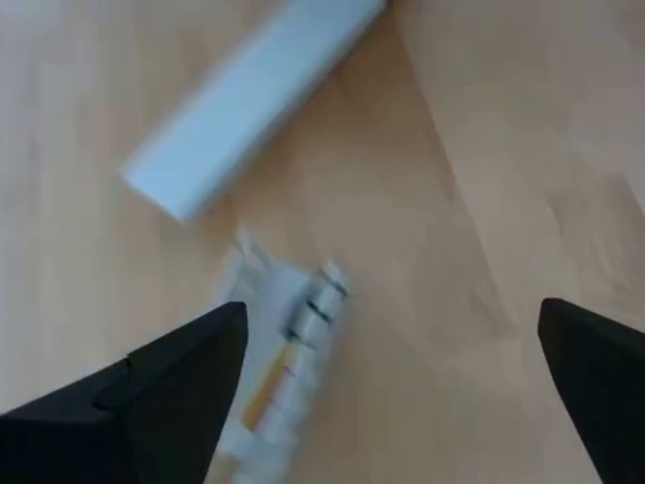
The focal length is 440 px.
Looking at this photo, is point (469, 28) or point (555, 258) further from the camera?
point (469, 28)

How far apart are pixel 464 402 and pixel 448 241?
81mm

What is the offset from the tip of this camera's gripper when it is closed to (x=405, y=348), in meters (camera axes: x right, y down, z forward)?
(0.024, 0.033, 0.107)

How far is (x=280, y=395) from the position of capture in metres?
0.206

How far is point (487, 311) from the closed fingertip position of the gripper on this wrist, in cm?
12.4

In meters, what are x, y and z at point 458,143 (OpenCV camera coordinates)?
(0.078, -0.056, 0.244)

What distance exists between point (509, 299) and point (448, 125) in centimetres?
10.5

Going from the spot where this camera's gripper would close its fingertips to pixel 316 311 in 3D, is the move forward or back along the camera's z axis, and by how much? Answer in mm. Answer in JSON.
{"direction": "forward", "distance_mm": 104}

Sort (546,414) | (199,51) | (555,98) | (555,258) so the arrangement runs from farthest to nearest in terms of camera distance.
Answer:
(199,51)
(555,98)
(555,258)
(546,414)

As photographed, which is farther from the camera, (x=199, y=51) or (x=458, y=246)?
(x=199, y=51)

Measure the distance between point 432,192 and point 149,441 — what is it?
201 mm

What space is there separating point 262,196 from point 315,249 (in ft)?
0.151

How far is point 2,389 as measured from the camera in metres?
0.252

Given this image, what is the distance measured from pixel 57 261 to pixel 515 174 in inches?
10.73

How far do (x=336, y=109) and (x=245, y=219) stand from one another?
8.7cm

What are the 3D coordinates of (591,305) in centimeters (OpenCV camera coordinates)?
(13.2, 3.1, 20.3)

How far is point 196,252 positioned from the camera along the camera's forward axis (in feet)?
0.837

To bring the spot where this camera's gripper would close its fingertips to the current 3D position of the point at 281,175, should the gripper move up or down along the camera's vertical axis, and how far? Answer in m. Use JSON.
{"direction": "up", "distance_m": 0.059}

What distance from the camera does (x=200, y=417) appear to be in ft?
0.268

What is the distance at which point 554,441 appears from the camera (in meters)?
0.188

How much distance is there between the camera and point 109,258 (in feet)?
0.868

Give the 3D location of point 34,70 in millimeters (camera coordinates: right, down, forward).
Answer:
(-206, -123, 325)

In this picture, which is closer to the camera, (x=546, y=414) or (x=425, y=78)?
(x=546, y=414)

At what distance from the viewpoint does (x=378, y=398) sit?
21.1cm

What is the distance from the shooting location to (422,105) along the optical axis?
0.839ft

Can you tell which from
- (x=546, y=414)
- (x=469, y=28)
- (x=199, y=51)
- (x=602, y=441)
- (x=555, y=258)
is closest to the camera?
(x=602, y=441)

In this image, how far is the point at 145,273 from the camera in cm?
25.7
